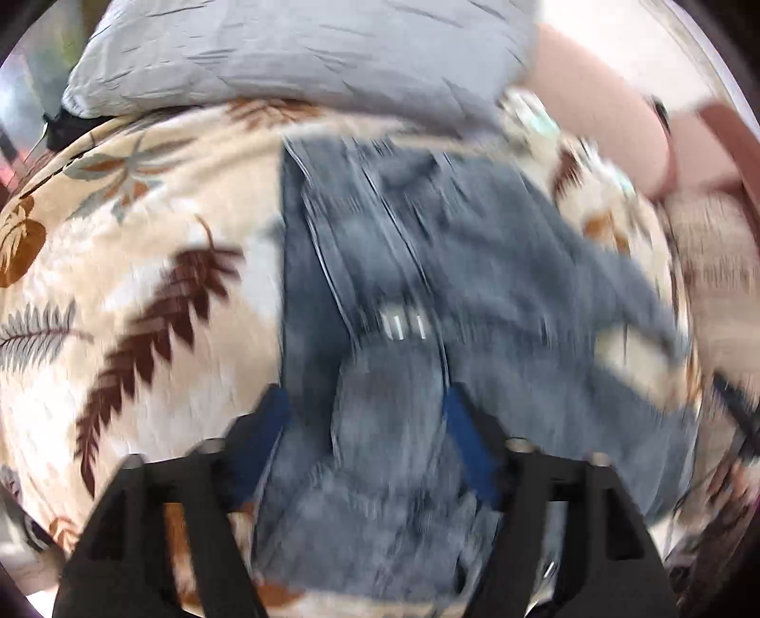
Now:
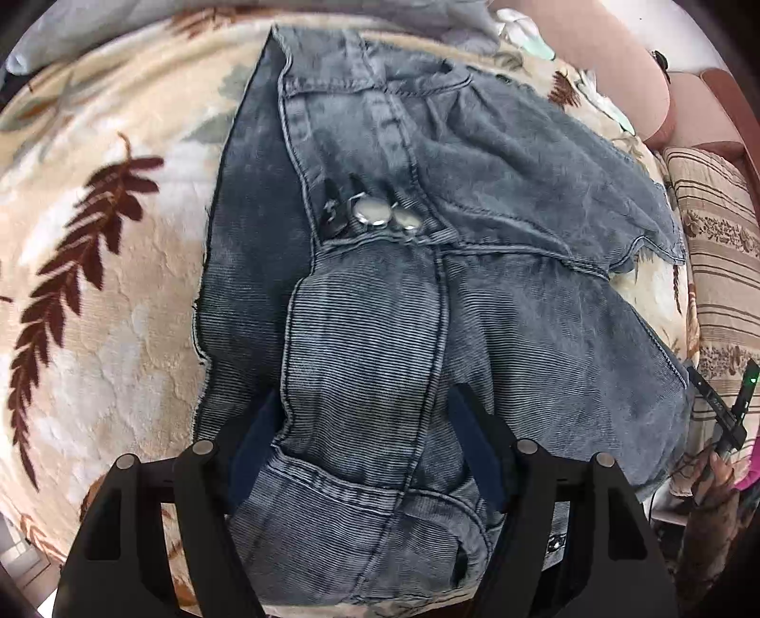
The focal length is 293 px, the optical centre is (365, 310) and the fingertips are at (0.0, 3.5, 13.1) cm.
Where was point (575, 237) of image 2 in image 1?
[558, 317]
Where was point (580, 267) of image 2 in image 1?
[563, 341]
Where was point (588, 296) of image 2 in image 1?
[570, 368]
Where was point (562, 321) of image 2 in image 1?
[546, 389]
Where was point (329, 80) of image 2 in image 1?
[344, 198]
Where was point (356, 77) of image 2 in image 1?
[363, 195]
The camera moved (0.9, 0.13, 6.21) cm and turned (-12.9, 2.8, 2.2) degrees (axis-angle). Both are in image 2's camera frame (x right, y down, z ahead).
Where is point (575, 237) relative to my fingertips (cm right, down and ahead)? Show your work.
In image 1: (558, 317)
Lens distortion: too large to triangulate
Depth ≈ 15.8 cm
Right of the camera ≈ 14.3 cm
Down from the camera ≈ -5.0 cm
From the fingertips = (right, down, depth) - fingertips = (14.3, -5.0, 15.8) - (0.0, 3.5, 13.1) = (14.3, -8.5, 2.7) cm
Is that point where the fingertips would close? no
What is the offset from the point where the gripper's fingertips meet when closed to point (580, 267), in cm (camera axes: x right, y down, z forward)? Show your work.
In image 1: (563, 341)
Lens distortion: too large to triangulate
Depth ≈ 15.7 cm
Right of the camera ≈ 14.5 cm
Down from the camera ≈ -2.9 cm
From the fingertips = (right, down, depth) - fingertips = (14.5, -2.9, 15.7) - (0.0, 3.5, 13.1) = (14.5, -6.4, 2.6) cm
Is that point where the fingertips would close? no
